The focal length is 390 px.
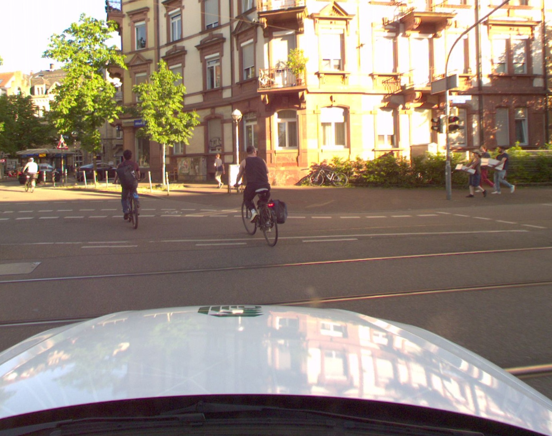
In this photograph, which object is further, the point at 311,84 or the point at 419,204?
the point at 311,84

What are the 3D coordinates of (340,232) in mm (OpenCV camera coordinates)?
(1265, 244, 8371)

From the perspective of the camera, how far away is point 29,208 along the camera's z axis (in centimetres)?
1267

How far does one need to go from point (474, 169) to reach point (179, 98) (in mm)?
13758

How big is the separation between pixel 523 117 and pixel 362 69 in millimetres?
9512

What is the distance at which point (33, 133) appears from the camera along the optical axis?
44.7 metres

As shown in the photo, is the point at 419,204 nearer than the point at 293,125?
Yes

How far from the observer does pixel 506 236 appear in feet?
26.2

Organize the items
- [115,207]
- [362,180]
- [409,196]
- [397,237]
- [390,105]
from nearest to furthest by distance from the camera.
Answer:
[397,237] → [115,207] → [409,196] → [362,180] → [390,105]

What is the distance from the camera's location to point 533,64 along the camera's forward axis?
21680 millimetres

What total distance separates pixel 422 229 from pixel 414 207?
15.9 ft

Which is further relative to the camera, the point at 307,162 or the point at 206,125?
the point at 206,125

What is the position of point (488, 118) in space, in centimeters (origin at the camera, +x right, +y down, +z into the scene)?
(1087, -520, 2137)

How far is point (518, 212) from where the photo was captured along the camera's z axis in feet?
39.5

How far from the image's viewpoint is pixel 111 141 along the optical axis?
5844 cm

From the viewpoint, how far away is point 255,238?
24.7 feet

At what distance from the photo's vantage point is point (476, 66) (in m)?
21.0

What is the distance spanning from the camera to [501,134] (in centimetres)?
2195

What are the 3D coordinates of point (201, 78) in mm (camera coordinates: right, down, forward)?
(-4638, -8396, 22444)

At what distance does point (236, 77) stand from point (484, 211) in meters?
13.8

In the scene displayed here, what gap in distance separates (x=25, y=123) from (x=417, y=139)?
48041 millimetres

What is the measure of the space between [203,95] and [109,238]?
1674 cm

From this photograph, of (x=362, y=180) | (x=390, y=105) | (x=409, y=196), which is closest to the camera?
(x=409, y=196)
